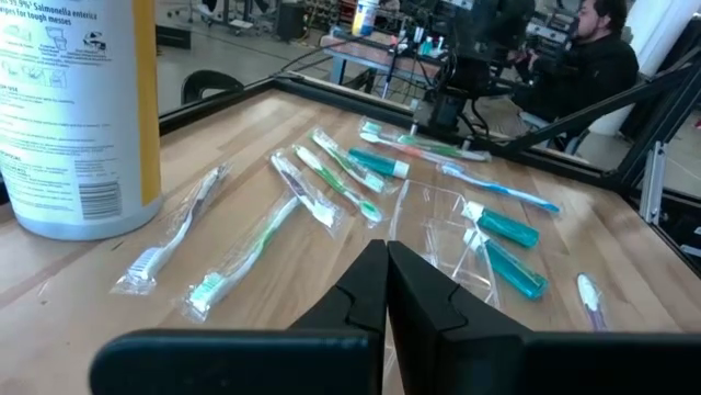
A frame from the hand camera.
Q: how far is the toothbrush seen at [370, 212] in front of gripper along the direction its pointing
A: Approx. 25.1 centimeters.
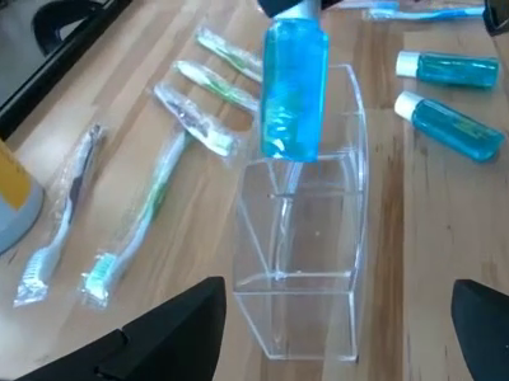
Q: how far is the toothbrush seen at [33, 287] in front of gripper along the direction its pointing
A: Approx. 16.8 centimeters.
